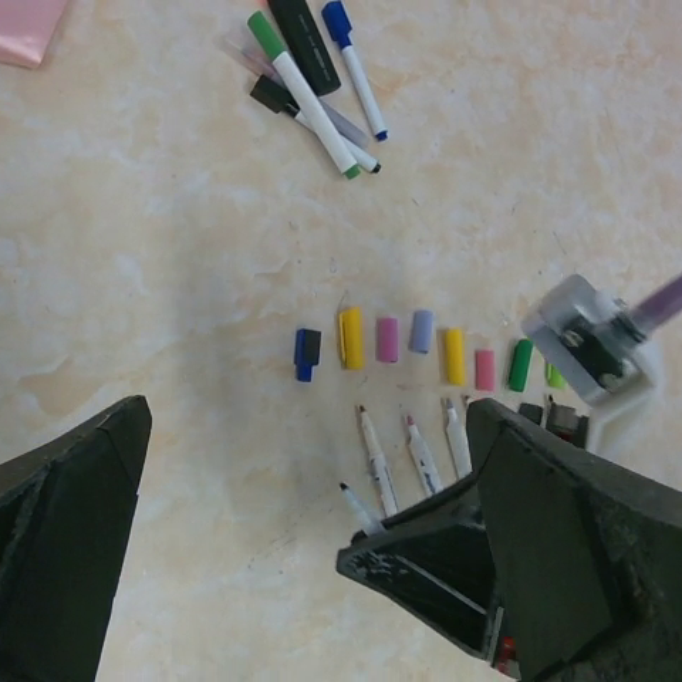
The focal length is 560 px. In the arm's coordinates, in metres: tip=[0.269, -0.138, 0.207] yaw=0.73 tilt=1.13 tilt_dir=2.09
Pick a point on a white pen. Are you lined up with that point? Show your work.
White pen: pixel (377, 458)
Where the gripper would land if it went straight down: (180, 439)
Gap right in the picture ≈ 0.130 m
Gap up in the picture ≈ -0.010 m
Picture right, in the arm's axes = (cos(yaw), sin(yaw)) = (cos(0.73), sin(0.73)) = (0.745, 0.667)
Picture up, in the arm's axes = (-sin(yaw), cos(yaw)) = (-0.667, 0.745)
Move = gap right × picture right + gap up × picture up = 0.130 × (0.745, 0.667) + (-0.010) × (-0.667, 0.745) = (0.104, 0.079) m
New position = tip + move = (0.269, -0.138) + (0.104, 0.079) = (0.373, -0.059) m
Length of the move = √(0.104² + 0.079²) = 0.131 m
Lined up (within 0.02 m)? 0.131 ≥ 0.02, so no
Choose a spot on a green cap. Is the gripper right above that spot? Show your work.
Green cap: pixel (260, 27)
Where the gripper would land if it went straight down: (180, 439)
Gap right in the picture ≈ 0.031 m
Gap up in the picture ≈ 0.263 m
Picture right, in the arm's axes = (cos(yaw), sin(yaw)) = (cos(0.73), sin(0.73)) = (0.745, 0.667)
Picture up, in the arm's axes = (-sin(yaw), cos(yaw)) = (-0.667, 0.745)
Move = gap right × picture right + gap up × picture up = 0.031 × (0.745, 0.667) + 0.263 × (-0.667, 0.745) = (-0.152, 0.217) m
New position = tip + move = (0.269, -0.138) + (-0.152, 0.217) = (0.117, 0.079) m
Length of the move = √((-0.152)² + 0.217²) = 0.265 m
Lined up (within 0.02 m)? 0.265 ≥ 0.02, so no
